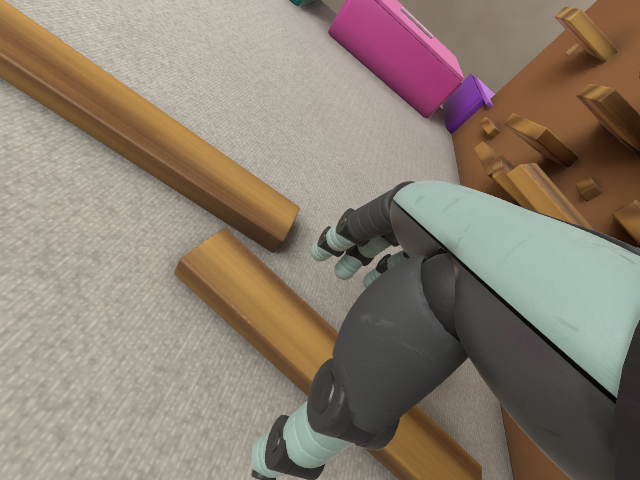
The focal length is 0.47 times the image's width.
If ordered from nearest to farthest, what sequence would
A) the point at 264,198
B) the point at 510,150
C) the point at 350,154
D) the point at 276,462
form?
the point at 276,462 < the point at 264,198 < the point at 350,154 < the point at 510,150

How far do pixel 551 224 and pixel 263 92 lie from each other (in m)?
0.36

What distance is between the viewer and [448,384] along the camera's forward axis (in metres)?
0.27

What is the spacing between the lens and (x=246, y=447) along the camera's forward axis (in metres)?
0.16

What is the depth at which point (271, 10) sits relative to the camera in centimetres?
53.1

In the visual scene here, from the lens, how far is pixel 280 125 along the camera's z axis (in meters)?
0.35

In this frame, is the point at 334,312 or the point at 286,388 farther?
the point at 334,312

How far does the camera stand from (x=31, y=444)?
12.0cm

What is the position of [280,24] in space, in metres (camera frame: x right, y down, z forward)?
(-0.065, -0.355, 0.519)

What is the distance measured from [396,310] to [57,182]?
204 millimetres

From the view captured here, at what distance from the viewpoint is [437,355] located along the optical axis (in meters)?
0.07

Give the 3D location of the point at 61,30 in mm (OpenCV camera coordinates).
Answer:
(-200, -162, 244)

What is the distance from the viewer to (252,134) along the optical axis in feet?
1.01

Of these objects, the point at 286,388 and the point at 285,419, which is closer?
the point at 285,419

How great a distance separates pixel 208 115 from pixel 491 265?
0.29 m

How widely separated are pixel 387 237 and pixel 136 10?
34.6 cm

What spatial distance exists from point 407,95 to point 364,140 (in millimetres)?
305

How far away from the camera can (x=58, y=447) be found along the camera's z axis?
0.12 metres

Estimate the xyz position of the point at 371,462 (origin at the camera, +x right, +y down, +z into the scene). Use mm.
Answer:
(31, 136, 192)

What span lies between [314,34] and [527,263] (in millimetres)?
662

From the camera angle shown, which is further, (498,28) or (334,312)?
(498,28)

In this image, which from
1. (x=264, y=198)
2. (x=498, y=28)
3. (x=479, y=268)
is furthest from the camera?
(x=498, y=28)

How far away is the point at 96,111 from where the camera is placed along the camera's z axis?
0.20 metres
